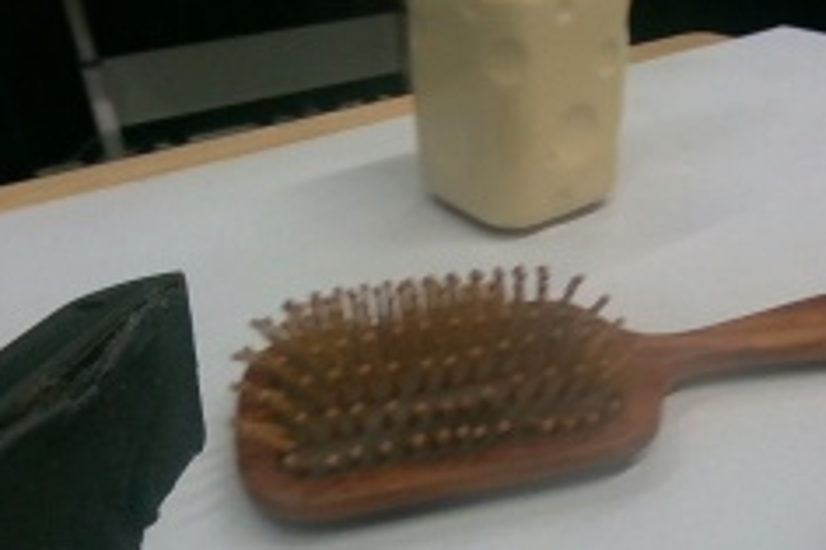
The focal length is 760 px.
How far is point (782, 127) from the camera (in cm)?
49.2
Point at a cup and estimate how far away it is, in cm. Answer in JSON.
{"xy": [519, 22], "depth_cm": 31.4}
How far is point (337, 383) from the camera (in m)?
0.227
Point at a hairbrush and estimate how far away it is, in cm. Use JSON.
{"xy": [435, 390], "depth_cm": 22.7}
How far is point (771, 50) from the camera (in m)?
0.650
